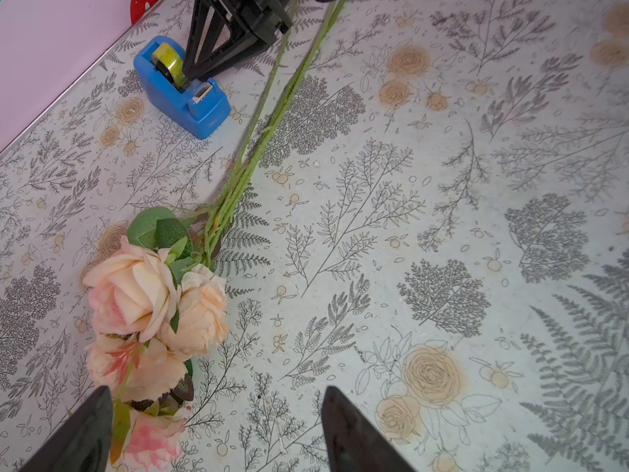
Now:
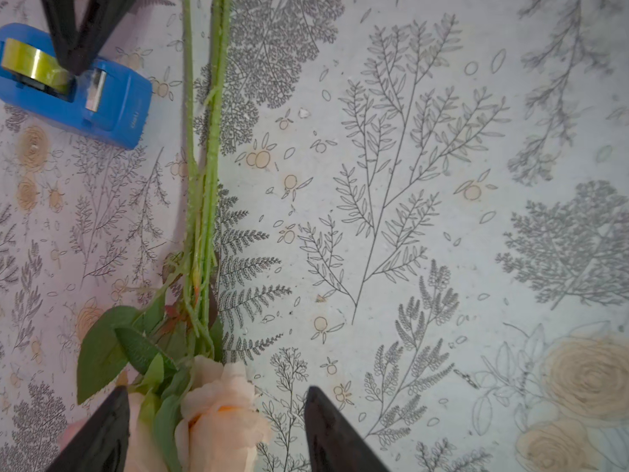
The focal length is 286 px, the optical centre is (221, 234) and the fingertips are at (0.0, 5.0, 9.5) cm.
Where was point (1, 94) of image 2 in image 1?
[138, 68]
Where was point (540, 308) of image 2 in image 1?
[413, 323]
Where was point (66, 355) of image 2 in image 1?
[82, 253]
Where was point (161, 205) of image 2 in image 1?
[205, 179]
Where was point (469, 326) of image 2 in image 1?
[371, 321]
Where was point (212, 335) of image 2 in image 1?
[211, 261]
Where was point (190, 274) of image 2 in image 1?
[214, 217]
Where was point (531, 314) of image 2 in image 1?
[407, 325]
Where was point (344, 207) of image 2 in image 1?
[321, 224]
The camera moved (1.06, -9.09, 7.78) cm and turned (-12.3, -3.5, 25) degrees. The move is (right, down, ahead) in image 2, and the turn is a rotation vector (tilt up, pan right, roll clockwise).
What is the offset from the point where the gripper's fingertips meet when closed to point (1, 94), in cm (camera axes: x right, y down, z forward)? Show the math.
Match in image 1: (138, 68)
Lens distortion: small, but non-square pixels can throw off triangulation
Estimated depth: about 20.9 cm
Right of the camera: about -16.0 cm
Down from the camera: about -9.6 cm
From the fingertips = (right, down, depth) - fingertips = (-16.0, -9.6, 20.9) - (0.0, 5.0, 9.5) = (-16.0, -14.6, 11.4) cm
Would closing now pinch that exact spot? no
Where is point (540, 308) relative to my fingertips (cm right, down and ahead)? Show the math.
Match in image 1: (413, 323)
Lens distortion: small
With the camera's turn undone = (413, 323) rotated by (12.3, 3.5, -25) degrees = (444, 168)
Shift in y = 168 - 308 = -140 px
Pixels from centre = 168 - 234 = -66 px
Depth = (focal length * move down - pixels from centre * move ahead) / shift = (286 * (-9.09) - (-66) * 7.78) / (-140) = (-2599.74 - (-513.48)) / (-140) = -2086.26 / (-140) = 14.9 cm
Right of the camera: about 16.7 cm
Down from the camera: about 3.6 cm
From the fingertips = (right, down, depth) - fingertips = (16.7, 3.6, 14.9) - (0.0, 5.0, 9.5) = (16.7, -1.4, 5.4) cm
Would closing now pinch that exact spot? no
